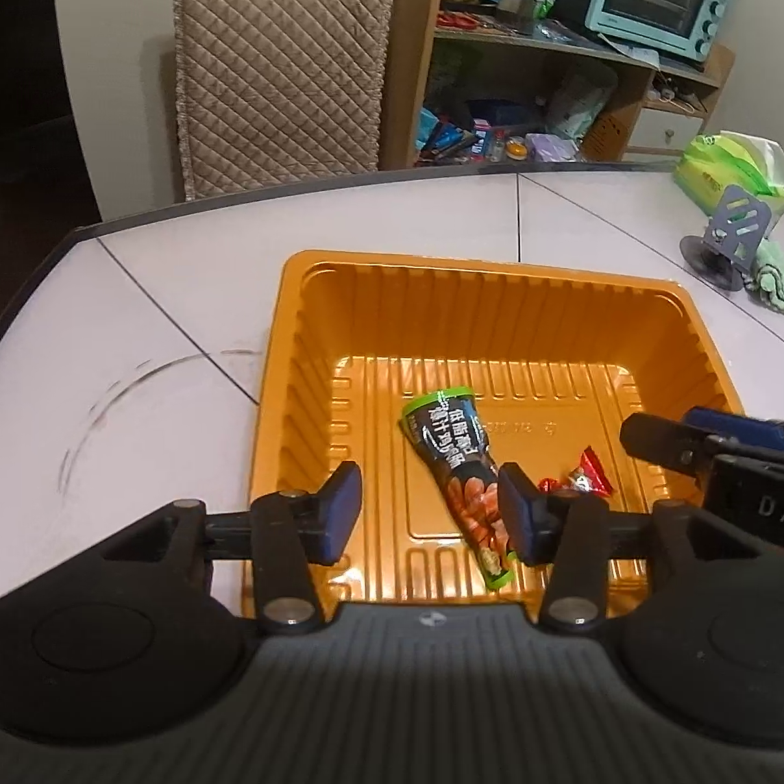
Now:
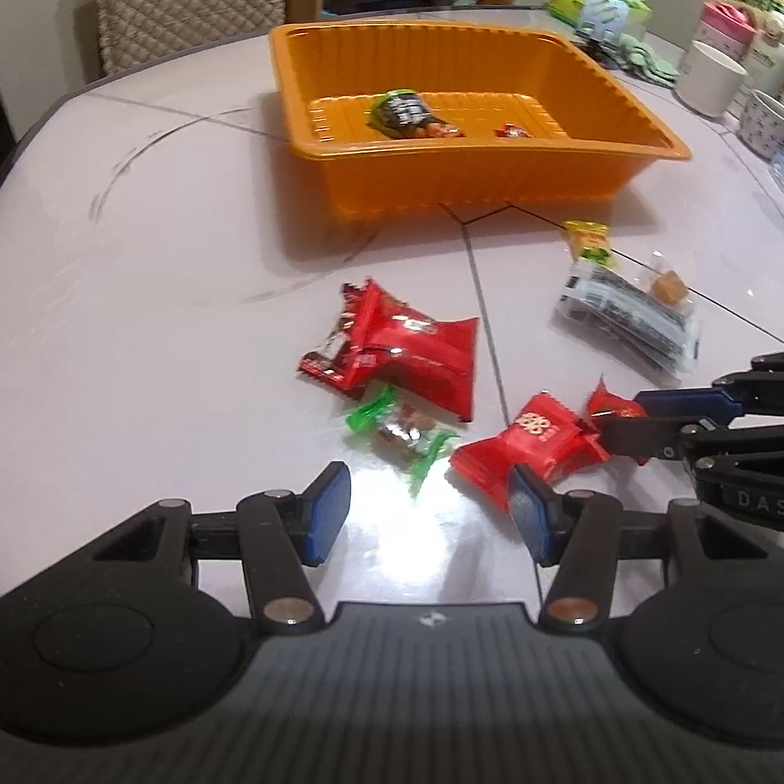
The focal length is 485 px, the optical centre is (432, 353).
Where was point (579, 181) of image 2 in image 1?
[640, 580]
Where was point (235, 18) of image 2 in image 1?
[326, 103]
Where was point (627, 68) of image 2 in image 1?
[753, 289]
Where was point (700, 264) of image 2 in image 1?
hidden
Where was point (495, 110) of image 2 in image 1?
[576, 398]
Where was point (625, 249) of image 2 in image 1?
hidden
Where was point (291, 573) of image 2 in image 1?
on the gripper
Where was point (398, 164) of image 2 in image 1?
hidden
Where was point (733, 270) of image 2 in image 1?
out of view
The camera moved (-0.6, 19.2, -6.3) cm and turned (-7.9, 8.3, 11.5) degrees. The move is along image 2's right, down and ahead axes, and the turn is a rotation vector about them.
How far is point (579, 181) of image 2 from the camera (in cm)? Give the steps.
Same point in image 1: (640, 580)
Lens distortion: too large to triangulate
Depth ≈ 31.9 cm
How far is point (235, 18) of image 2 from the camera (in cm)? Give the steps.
Same point in image 1: (326, 103)
Lens distortion: too large to triangulate
Depth ≈ 84.1 cm
